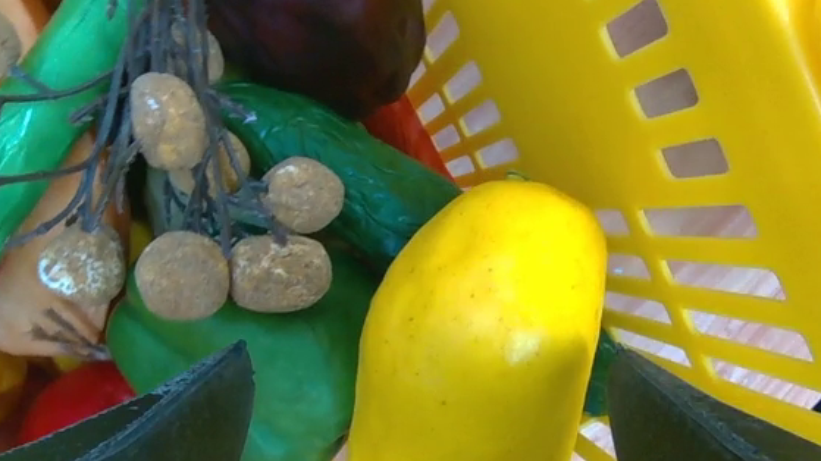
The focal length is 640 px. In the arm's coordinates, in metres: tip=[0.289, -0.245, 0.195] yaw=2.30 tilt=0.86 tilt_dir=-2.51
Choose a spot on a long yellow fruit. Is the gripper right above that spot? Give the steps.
Long yellow fruit: at (478, 342)
Spot straight below the gripper: (429, 356)
Offset right in the picture ≈ 0.010 m
Offset up in the picture ≈ 0.005 m
Picture right, in the arm's axes = (cos(yaw), sin(yaw)) = (cos(2.30), sin(2.30)) = (-0.666, 0.746)
Picture up, in the arm's axes = (-sin(yaw), cos(yaw)) = (-0.746, -0.666)
Move = offset right × picture right + offset up × picture up = 0.010 × (-0.666, 0.746) + 0.005 × (-0.746, -0.666) = (-0.010, 0.004) m
New position = tip + move = (0.289, -0.245) + (-0.010, 0.004) = (0.279, -0.241) m
Distance to move = √((-0.010)² + 0.004²) = 0.011 m
Lined up (within 0.02 m)? 0.011 < 0.02, so yes
